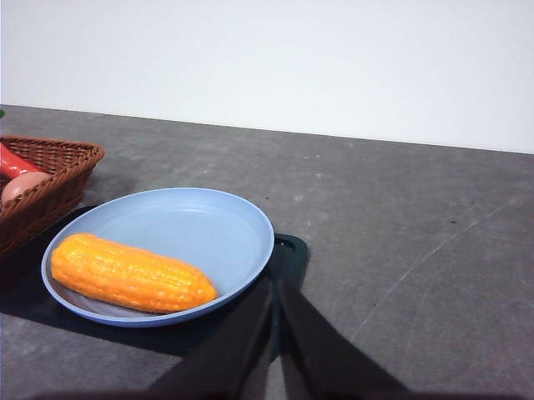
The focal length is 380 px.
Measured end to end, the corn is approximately 12.9 centimeters.
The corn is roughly 4.4 centimeters across.
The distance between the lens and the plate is 39.8 centimeters.
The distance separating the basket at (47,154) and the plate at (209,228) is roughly 24.6 centimeters.
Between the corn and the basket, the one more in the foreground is the corn.
